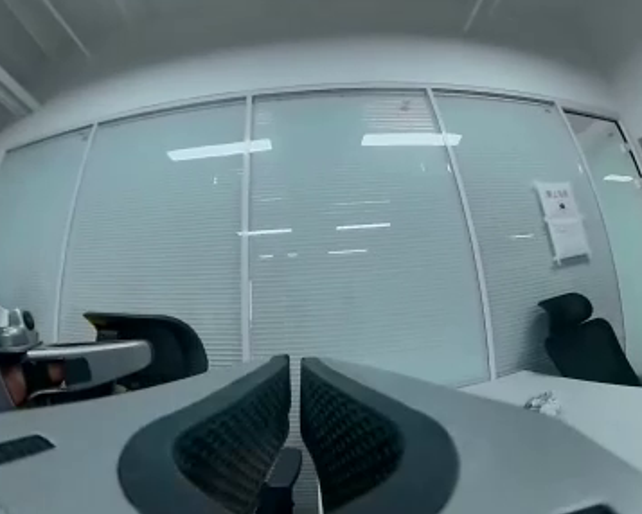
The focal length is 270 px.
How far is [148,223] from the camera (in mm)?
1333

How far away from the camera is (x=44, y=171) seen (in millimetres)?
1381

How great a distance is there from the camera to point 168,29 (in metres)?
1.662

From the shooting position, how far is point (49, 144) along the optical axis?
4.668 ft

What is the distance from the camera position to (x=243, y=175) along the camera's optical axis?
140.1 centimetres

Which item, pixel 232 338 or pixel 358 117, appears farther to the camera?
pixel 358 117

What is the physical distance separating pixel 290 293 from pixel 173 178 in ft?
3.106

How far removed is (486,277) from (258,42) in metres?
2.190

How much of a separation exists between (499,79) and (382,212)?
152.9cm

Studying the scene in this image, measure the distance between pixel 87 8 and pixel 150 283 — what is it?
2.779 meters

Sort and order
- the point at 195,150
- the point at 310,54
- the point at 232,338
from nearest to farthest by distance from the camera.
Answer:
the point at 232,338 → the point at 195,150 → the point at 310,54

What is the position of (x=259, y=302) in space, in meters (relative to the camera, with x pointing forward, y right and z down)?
(1.278, -0.289, 0.223)

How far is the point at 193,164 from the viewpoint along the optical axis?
140.8 centimetres

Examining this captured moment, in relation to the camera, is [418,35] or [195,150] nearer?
[195,150]

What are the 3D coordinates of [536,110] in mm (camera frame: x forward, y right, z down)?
(1591, 1655, -1028)

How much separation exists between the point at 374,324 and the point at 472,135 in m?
1.293

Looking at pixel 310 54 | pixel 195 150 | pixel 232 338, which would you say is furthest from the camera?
pixel 310 54

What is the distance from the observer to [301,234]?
1.351 m

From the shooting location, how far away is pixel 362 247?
4.421 feet

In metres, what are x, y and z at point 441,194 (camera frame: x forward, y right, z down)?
(1.416, 0.667, -0.326)

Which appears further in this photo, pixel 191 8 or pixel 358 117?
pixel 191 8

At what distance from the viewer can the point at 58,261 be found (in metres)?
1.268

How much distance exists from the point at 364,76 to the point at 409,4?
1.185 metres
